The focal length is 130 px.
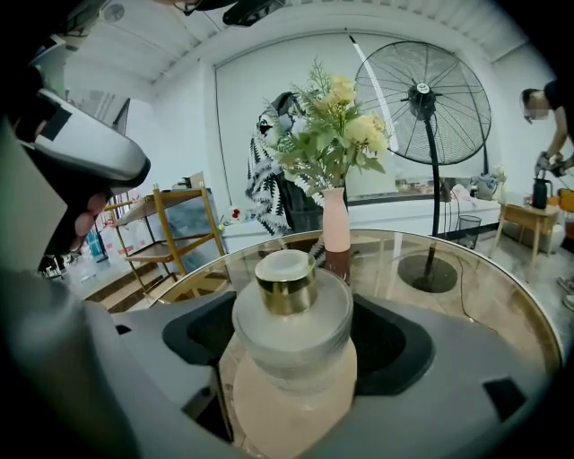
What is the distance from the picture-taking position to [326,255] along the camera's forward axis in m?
0.282

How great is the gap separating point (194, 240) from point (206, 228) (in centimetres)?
47.5

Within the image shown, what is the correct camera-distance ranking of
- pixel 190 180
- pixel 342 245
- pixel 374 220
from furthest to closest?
pixel 190 180 > pixel 374 220 > pixel 342 245

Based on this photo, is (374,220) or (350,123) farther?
(374,220)

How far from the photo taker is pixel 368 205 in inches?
45.94

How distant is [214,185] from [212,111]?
2.895 feet

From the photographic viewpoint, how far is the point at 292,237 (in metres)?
0.428

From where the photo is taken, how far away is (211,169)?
46.01 inches

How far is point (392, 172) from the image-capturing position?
1.015 m

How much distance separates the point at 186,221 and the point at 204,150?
752 millimetres

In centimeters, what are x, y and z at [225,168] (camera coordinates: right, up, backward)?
(-68.8, 65.5, -132.5)

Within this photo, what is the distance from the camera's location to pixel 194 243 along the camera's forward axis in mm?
486

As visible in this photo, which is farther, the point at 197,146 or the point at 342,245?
the point at 197,146

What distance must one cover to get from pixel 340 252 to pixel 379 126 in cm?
24.5

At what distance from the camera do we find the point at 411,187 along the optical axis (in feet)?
3.456

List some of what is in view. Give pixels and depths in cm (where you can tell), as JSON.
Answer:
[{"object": "wooden shelf rack", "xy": [175, 223], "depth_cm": 81.9}, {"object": "small container", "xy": [291, 308]}, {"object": "large standing fan", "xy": [423, 98]}]

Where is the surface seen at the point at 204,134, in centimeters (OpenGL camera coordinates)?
(-84.9, 94.4, -106.2)

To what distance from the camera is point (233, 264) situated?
31.2 cm
